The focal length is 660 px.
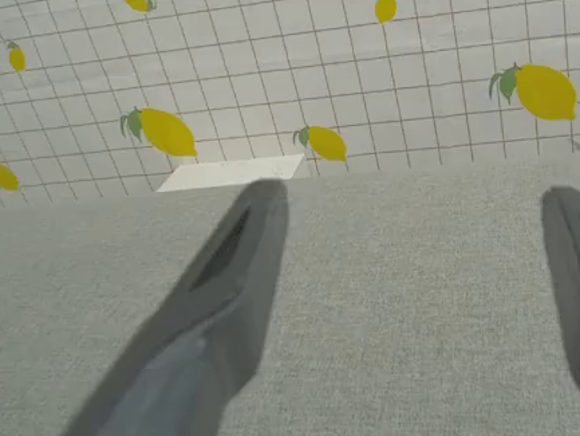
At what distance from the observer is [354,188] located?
1.436ft

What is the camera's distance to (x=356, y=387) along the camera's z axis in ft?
0.906

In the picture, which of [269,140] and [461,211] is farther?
[269,140]

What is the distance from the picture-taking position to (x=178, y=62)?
39.73 inches

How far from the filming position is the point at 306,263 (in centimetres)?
36.7

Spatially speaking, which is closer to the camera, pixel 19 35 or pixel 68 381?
pixel 68 381

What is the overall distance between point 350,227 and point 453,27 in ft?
1.856

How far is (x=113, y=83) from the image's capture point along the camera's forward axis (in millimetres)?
1065

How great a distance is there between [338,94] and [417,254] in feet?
2.134

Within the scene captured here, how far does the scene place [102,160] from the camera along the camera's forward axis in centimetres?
115.6

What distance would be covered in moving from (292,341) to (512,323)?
0.325 feet

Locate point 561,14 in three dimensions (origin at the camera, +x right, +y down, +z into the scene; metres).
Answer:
(0.356, -0.265, 0.800)

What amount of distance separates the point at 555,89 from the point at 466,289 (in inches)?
25.68

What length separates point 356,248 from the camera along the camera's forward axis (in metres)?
0.365

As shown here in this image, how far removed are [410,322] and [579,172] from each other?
165 millimetres

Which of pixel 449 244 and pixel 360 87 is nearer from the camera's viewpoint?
pixel 449 244

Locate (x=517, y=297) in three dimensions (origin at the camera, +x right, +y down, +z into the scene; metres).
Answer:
(0.104, 0.037, 0.295)

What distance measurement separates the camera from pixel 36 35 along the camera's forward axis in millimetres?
1052

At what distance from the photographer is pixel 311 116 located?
99.5 cm

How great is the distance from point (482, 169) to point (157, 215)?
228 mm

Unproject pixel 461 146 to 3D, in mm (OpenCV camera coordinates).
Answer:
(255, -103, 946)
